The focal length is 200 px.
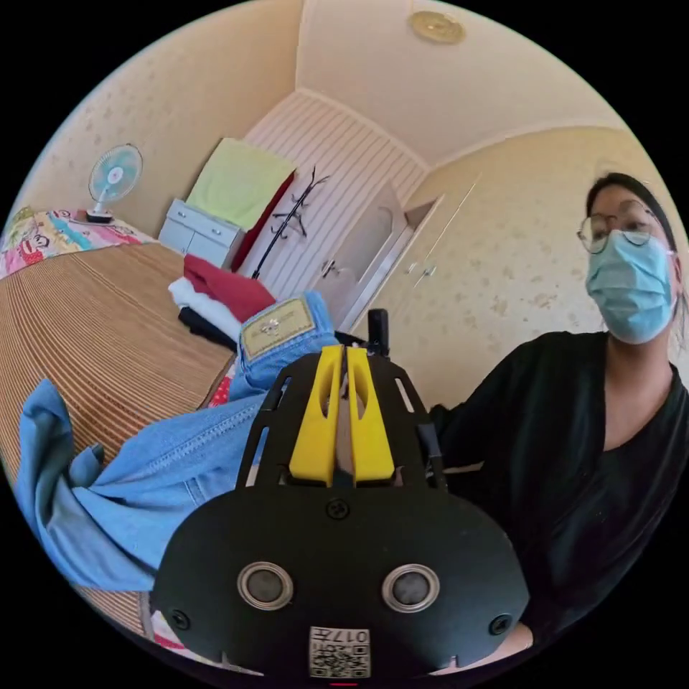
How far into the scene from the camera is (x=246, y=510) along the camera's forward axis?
0.042 metres

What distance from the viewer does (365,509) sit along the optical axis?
0.045 m

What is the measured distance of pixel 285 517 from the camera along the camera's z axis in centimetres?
4.3

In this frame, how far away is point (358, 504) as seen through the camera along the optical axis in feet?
0.154
